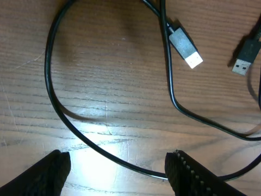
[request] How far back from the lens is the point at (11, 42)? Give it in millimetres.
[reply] About 129 millimetres.
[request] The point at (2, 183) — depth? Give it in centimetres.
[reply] Looks like 16.6 centimetres.
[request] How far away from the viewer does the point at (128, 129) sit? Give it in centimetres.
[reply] I'd estimate 18.0 centimetres.
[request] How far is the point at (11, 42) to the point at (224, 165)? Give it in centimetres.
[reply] Just about 26.6 centimetres.
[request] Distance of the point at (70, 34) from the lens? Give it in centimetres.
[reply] The camera is 13.7 centimetres from the point at (70, 34).
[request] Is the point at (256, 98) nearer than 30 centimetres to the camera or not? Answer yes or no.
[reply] Yes
